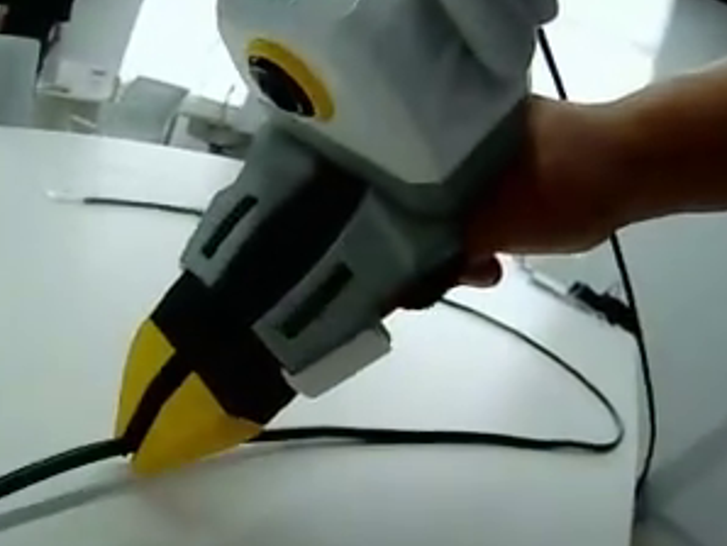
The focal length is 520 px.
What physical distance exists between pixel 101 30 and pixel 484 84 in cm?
589.0

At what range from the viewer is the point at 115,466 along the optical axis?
6.40 inches

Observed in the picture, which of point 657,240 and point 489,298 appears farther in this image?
point 657,240

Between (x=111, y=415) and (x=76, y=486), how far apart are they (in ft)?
0.155

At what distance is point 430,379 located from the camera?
385mm

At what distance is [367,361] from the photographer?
0.503 feet

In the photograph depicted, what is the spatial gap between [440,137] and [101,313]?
23.2 centimetres

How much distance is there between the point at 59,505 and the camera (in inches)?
5.22

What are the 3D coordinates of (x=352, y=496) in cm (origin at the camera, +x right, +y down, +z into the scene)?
(-0.3, 9.5, 20.7)

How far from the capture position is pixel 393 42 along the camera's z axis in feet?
0.343

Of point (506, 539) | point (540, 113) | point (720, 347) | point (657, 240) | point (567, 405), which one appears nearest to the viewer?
point (540, 113)

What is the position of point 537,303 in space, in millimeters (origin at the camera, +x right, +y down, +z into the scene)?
(392, 54, 1119)

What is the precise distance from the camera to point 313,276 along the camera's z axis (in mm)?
154

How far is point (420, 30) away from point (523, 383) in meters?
0.427

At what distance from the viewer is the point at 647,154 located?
0.166 metres

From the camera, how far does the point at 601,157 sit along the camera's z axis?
6.39 inches

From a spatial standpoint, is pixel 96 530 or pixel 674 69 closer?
pixel 96 530

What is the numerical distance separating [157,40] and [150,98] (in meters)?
1.575

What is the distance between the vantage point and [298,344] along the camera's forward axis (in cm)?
14.8

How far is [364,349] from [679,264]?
8.477 ft

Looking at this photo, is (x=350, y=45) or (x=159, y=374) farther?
(x=159, y=374)

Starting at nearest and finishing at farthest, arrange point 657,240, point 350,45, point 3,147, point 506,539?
point 350,45 → point 506,539 → point 3,147 → point 657,240

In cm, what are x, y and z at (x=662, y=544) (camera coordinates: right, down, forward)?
(23.8, 18.6, 30.7)
